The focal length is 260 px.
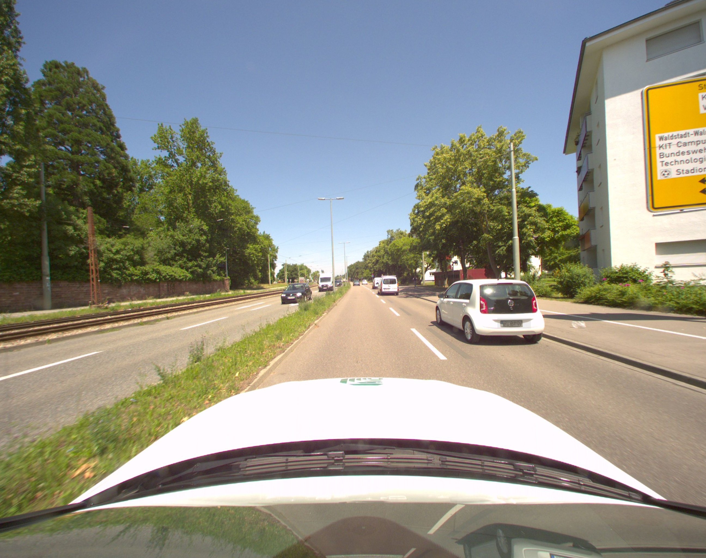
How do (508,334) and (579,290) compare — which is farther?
(579,290)

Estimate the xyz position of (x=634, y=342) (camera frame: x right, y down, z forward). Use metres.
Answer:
(5.66, 1.31, 5.40)

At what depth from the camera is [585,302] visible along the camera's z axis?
11505 millimetres

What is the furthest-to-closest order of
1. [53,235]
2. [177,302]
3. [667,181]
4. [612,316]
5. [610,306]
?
[177,302] → [53,235] → [610,306] → [612,316] → [667,181]

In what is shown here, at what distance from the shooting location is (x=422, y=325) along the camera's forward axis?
8538 millimetres

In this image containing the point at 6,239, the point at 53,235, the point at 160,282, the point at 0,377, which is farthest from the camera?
the point at 160,282

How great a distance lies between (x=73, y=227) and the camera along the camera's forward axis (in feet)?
67.7

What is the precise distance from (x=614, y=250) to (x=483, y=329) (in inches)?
595

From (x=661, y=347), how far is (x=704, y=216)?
14.3 meters

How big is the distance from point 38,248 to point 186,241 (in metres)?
15.7

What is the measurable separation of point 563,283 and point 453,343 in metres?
11.4

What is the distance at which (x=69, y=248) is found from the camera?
20.0m

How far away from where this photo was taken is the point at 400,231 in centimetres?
6462

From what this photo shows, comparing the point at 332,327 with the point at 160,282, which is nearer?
the point at 332,327

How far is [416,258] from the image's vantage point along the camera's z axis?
44.5 meters

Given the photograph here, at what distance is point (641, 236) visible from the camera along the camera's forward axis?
1408cm

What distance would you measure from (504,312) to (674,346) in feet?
10.3

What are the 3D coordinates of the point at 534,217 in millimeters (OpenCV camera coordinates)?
(11530, -3843, 17242)

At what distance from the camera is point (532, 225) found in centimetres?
1711

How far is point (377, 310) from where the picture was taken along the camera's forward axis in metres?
13.0

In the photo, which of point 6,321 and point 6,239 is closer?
point 6,321

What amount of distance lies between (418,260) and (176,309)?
121ft

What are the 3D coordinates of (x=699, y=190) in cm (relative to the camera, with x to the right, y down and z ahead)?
(789, -200, 611)
